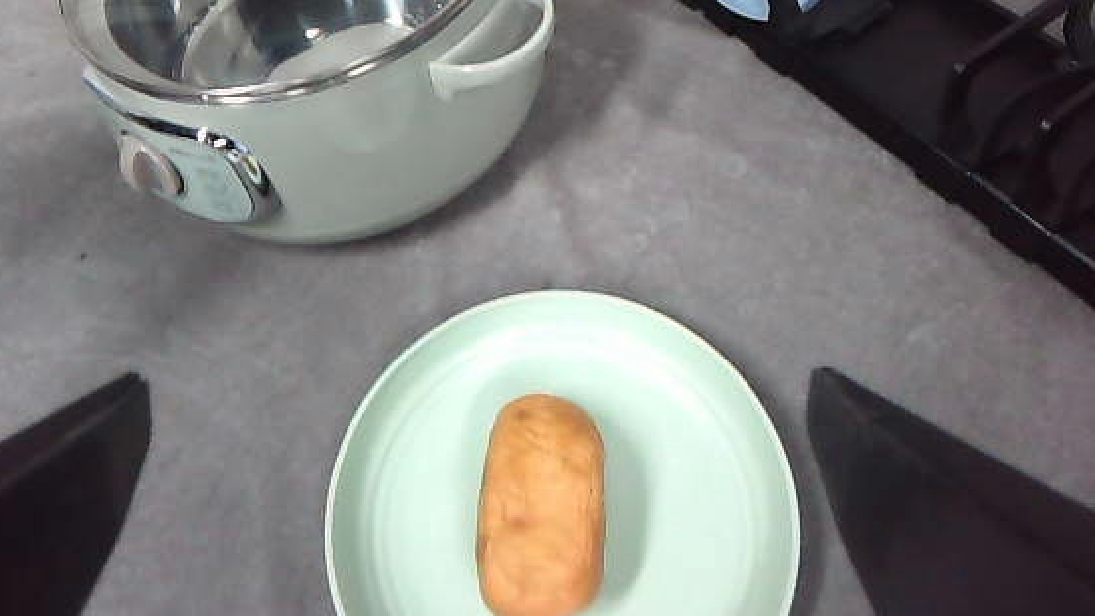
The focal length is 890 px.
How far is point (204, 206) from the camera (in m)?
0.46
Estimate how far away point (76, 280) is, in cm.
52.3
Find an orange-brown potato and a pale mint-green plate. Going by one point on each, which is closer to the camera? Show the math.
Orange-brown potato: pixel (543, 519), depth ≈ 35.1 cm
Pale mint-green plate: pixel (701, 490), depth ≈ 39.4 cm
Depths: 35.1 < 39.4
Answer: orange-brown potato
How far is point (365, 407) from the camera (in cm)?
41.9
